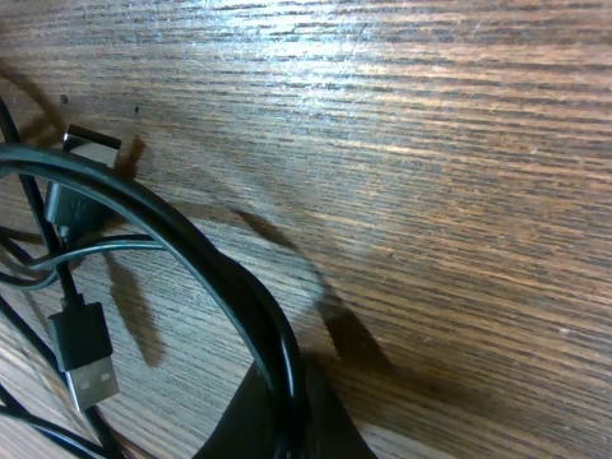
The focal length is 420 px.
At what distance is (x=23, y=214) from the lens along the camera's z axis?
0.432 feet

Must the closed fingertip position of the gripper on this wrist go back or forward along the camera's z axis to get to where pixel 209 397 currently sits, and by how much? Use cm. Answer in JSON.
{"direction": "forward", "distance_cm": 2.3}

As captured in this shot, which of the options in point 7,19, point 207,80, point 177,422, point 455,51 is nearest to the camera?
point 455,51

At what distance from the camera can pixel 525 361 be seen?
73 millimetres

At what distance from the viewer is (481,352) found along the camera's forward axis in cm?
7.6

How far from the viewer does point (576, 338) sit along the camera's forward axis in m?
0.068

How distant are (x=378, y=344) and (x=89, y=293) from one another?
0.313 ft

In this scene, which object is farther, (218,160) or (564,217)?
(218,160)

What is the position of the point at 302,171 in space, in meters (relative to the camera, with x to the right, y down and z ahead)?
(-0.001, -0.011, 0.082)

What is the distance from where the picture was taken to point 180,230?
0.082 metres

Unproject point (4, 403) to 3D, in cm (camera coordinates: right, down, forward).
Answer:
(-13.9, 8.0, 18.4)

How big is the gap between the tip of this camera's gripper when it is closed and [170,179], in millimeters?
55

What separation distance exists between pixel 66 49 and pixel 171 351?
8.6cm

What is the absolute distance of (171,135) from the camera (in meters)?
0.094

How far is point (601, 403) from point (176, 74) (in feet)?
0.331

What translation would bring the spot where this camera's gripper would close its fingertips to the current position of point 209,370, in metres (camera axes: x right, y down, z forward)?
(-0.023, 0.005, 0.019)

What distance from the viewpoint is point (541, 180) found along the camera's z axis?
0.064m

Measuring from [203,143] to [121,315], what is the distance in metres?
0.067

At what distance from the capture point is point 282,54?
7.6cm

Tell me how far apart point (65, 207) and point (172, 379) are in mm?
59

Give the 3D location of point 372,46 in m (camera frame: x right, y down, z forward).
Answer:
(0.011, -0.030, 0.069)

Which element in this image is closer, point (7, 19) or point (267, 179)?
point (267, 179)

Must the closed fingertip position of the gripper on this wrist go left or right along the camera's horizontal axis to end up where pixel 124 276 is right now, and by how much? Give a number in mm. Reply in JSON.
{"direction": "left", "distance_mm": 49}

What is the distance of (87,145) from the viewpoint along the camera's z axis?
99 millimetres

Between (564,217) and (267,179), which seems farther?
(267,179)

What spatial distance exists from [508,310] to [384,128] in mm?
38

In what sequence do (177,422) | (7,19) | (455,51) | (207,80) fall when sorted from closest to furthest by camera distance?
(455,51)
(207,80)
(7,19)
(177,422)
